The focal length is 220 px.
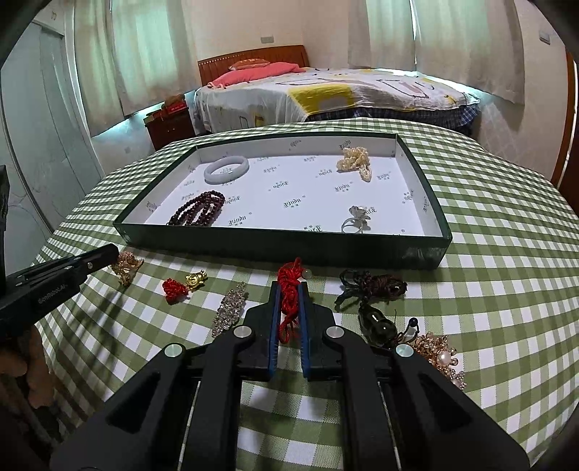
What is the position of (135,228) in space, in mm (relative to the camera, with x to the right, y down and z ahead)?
(-162, -5, 194)

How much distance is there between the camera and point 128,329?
14.2 cm

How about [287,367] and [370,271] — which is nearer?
[287,367]

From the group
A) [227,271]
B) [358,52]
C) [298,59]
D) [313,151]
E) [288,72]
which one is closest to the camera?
[227,271]

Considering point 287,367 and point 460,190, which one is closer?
point 287,367

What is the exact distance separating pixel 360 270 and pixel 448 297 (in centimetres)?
7.4

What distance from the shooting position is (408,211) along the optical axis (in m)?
0.20

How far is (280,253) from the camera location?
0.17 m

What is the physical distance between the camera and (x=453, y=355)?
0.321ft

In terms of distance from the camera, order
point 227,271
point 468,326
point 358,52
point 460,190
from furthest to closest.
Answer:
1. point 358,52
2. point 460,190
3. point 227,271
4. point 468,326

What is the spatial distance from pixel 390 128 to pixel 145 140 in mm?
2552

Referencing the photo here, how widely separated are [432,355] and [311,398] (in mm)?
74

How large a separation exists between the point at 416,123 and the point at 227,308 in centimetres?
58.2

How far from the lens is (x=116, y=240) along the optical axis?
0.789 feet

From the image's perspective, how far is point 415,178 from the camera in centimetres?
20.8

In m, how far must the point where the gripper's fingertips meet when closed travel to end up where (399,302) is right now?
0.08

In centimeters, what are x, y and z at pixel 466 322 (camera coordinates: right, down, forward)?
(12.6, 6.3, 11.1)

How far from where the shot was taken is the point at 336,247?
0.497 ft

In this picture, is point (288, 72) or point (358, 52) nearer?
point (358, 52)

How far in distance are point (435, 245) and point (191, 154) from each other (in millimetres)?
373

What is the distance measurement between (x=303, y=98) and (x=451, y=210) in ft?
1.70

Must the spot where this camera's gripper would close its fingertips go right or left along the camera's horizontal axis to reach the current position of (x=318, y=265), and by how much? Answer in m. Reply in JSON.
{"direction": "right", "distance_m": 0.021}

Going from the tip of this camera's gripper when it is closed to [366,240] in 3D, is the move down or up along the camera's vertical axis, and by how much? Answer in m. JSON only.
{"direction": "up", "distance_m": 0.032}

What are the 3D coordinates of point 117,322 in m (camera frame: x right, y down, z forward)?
(-0.158, 0.081, 0.147)

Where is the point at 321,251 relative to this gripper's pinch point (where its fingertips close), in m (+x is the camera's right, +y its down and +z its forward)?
(0.022, -0.024, 0.028)

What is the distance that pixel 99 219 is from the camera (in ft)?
0.99

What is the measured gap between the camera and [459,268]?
0.14m
